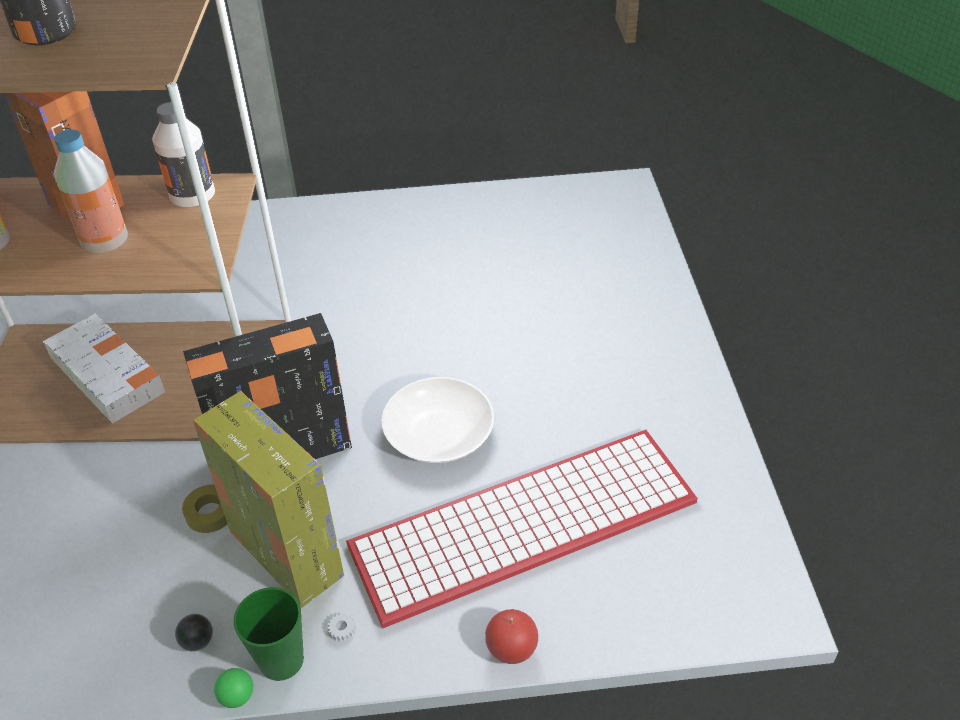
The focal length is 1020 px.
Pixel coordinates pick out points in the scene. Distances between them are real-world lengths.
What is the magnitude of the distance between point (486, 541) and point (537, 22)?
2751 mm

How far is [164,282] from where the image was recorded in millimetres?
1235

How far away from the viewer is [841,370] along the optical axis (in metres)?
2.392

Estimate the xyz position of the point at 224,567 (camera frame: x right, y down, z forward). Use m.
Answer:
(-0.319, 0.259, 1.276)

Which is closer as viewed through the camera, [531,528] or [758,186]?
[531,528]

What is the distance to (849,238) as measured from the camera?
8.969ft

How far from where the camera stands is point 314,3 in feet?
12.349

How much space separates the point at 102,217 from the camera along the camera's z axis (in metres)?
1.246

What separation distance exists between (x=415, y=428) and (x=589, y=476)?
25.4cm

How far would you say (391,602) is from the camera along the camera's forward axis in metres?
1.216

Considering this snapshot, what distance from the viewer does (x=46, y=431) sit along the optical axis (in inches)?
56.48

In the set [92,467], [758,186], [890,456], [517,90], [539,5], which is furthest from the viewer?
[539,5]

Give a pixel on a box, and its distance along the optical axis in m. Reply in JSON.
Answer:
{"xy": [279, 380], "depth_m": 1.271}

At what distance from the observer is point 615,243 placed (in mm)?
1707

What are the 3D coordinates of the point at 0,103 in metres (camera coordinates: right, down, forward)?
(-1.555, -0.832, 3.320)

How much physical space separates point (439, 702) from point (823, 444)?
4.440 feet

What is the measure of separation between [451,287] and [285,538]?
0.619 metres

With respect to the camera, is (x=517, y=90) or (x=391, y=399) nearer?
(x=391, y=399)
